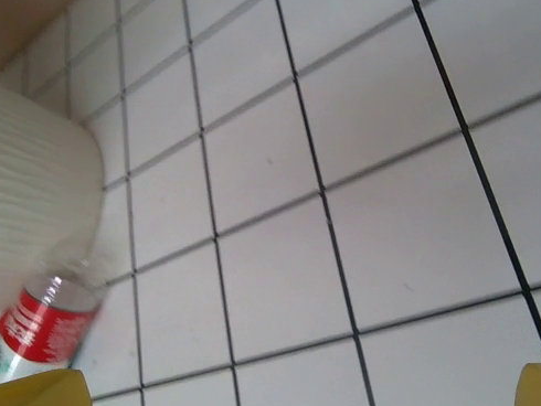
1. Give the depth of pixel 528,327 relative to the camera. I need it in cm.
approx. 21.2 centimeters
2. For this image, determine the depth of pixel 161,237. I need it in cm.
approx. 38.8 centimeters
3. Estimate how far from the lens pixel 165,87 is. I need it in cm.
approx. 43.9 centimeters
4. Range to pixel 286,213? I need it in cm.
approx. 31.7 centimeters
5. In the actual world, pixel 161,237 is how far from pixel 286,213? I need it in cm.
approx. 13.1 centimeters
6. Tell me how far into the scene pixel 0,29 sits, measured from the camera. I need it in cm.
approx. 62.7 centimeters
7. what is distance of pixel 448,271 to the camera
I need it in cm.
approx. 24.2 centimeters
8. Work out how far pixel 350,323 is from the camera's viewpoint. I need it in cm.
approx. 26.8 centimeters
